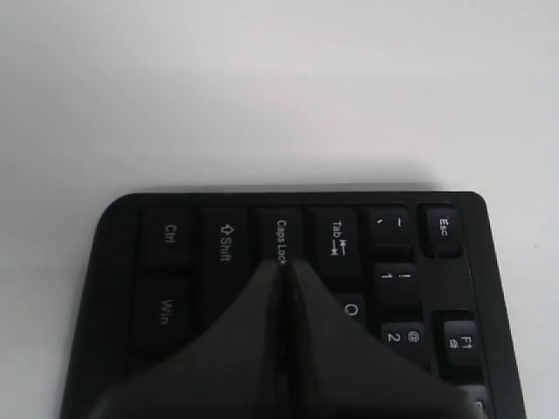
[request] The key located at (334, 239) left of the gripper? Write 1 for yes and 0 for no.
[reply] 0
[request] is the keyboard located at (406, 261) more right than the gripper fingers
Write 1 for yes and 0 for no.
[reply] 1
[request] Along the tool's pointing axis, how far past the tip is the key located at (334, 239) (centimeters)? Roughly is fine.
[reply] 3
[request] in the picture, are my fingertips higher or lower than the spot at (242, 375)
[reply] higher
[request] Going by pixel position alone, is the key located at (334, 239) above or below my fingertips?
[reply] above
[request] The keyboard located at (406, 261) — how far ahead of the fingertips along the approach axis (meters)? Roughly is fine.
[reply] 0.03
